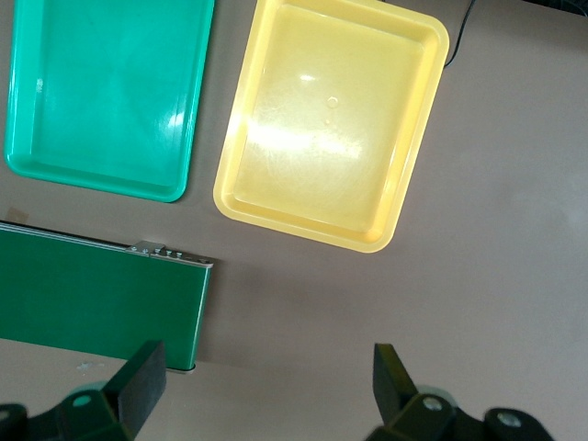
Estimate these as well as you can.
Input: Compare the depth of the surface at (482,340) and the long dark-green conveyor belt seen at (92,293). Which is farther?
Output: the surface at (482,340)
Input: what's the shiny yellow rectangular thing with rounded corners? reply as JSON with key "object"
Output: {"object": "tray"}
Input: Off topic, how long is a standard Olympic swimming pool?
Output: An Olympic swimming pool is 50 metres long.
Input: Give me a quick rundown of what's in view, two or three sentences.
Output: Two empty plastic trays, one green and one yellow, sit on a plain greyish-beige surface. A dark green conveyor belt with a metal edge comes in from the left. Two black gripper fingers show at the bottom, and they aren't holding anything visible.
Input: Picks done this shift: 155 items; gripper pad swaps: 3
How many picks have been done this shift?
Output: 155 items have been picked this shift.
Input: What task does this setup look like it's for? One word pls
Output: Sorting
Input: depth from camera for the yellow tray seen at (336,125)
Output: 0.515 metres
